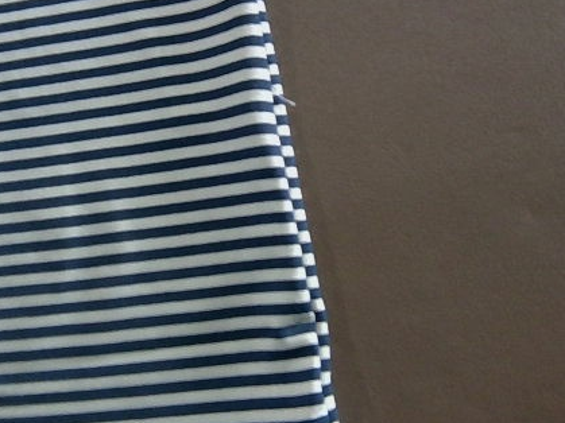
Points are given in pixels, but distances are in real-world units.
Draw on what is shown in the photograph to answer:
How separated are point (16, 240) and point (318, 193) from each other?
9.3 centimetres

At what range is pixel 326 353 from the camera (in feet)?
0.588

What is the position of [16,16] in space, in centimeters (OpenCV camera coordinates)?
(-8.7, -6.3, 19.6)

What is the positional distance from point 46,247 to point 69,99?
4.6cm

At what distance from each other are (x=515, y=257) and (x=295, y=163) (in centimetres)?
6.7

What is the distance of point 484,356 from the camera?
179mm

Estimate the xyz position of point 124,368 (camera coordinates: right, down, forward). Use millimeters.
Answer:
(-46, 45, 182)

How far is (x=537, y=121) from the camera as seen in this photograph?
182 millimetres

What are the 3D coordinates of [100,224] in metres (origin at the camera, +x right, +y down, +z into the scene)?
(-0.055, 0.004, 0.186)

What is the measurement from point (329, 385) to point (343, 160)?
0.064 meters

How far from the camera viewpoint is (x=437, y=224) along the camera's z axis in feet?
0.596

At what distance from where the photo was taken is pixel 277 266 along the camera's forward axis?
18.0 centimetres

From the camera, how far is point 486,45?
18.4 centimetres

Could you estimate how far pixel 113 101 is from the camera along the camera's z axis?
0.621 feet

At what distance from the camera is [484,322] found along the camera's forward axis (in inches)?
7.06

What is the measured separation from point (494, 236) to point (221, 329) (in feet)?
0.268

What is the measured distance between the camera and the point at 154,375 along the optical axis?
181mm

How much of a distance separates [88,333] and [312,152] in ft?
0.278
